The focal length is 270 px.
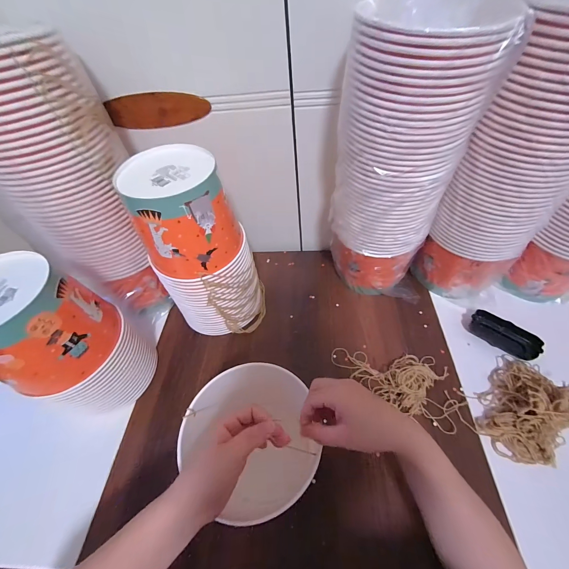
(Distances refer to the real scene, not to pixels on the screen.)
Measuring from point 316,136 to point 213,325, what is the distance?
395mm

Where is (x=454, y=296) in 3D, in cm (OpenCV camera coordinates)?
(35.4, 2.5, 55.6)

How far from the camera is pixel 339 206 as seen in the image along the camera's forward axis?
1.471 feet

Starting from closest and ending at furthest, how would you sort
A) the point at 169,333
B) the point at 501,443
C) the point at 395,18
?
the point at 395,18 → the point at 501,443 → the point at 169,333

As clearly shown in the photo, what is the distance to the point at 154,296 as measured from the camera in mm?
558

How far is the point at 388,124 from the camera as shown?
0.309m

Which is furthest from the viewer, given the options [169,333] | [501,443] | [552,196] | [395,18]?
[169,333]

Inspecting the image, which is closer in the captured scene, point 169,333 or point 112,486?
point 112,486

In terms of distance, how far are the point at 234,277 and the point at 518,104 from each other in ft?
1.387

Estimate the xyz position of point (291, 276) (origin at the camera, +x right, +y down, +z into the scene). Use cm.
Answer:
(1.7, -1.9, 64.7)

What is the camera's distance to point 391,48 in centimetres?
26.5

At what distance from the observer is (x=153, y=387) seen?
1.642 ft

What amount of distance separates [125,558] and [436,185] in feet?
1.705

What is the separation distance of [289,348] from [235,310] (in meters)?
0.127

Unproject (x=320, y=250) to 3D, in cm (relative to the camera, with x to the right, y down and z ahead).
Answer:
(9.2, -8.6, 69.3)

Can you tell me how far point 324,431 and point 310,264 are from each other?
1.406 feet

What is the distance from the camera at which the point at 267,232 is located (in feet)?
2.214

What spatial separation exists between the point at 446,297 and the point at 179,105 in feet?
2.005

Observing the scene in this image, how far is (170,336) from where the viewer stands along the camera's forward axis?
568 mm

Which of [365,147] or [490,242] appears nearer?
[365,147]

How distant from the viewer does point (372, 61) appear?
283 millimetres

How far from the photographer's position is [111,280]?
1.601ft
